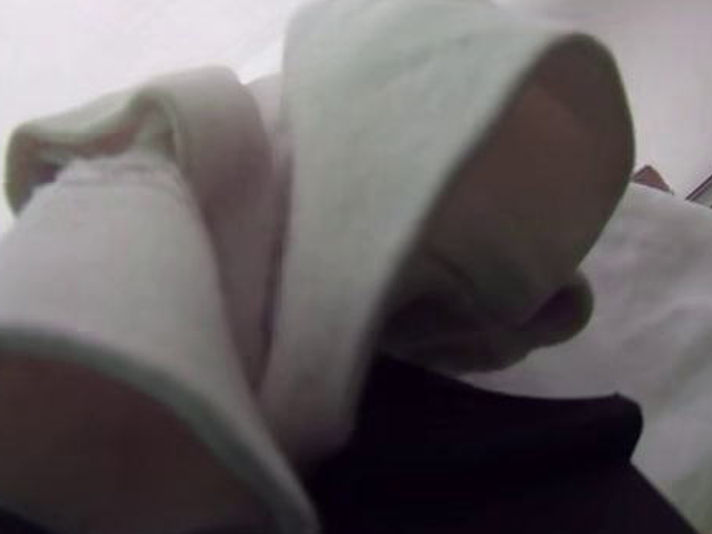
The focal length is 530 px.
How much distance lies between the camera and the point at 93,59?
310 mm

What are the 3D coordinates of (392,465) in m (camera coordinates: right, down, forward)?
(0.004, 0.018, 0.046)

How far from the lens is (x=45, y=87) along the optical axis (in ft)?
1.018

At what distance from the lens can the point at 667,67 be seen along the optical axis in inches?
18.34

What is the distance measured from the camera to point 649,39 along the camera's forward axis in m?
0.446

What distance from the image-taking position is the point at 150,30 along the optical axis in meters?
0.311

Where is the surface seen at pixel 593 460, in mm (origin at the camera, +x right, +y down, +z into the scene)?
(27, 22, 52)

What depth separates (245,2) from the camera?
31.9 cm

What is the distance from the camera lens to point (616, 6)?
16.88 inches

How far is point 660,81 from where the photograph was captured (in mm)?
475

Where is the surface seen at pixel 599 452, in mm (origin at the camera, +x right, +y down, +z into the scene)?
(28, 21, 52)

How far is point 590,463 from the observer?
2.06 inches
